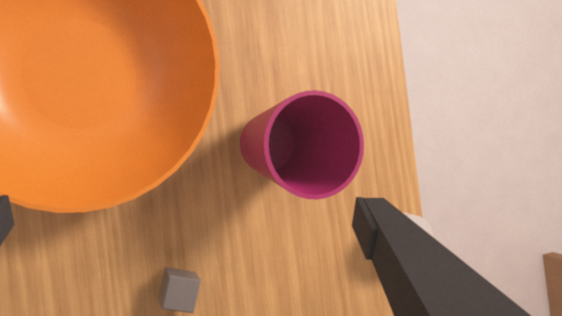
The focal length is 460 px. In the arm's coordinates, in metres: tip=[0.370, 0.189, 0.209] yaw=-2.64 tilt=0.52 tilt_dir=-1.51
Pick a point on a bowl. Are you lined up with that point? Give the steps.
Bowl: at (64, 65)
Going straight down, the gripper lands at: (138, 170)
Error right in the picture ≈ -0.052 m
Error up in the picture ≈ 0.075 m
Picture right, in the arm's axes = (cos(yaw), sin(yaw)) = (cos(-2.64), sin(-2.64)) = (-0.877, -0.481)
Picture up, in the arm's axes = (-sin(yaw), cos(yaw)) = (0.481, -0.877)
Move = error right × picture right + error up × picture up = -0.052 × (-0.877, -0.481) + 0.075 × (0.481, -0.877) = (0.082, -0.041) m
Target = tip + move = (0.370, 0.189) + (0.082, -0.041) = (0.452, 0.148) m
Length of the move = √(0.082² + (-0.041)²) = 0.092 m
Lined up (within 0.02 m)? 0.092 ≥ 0.02, so no
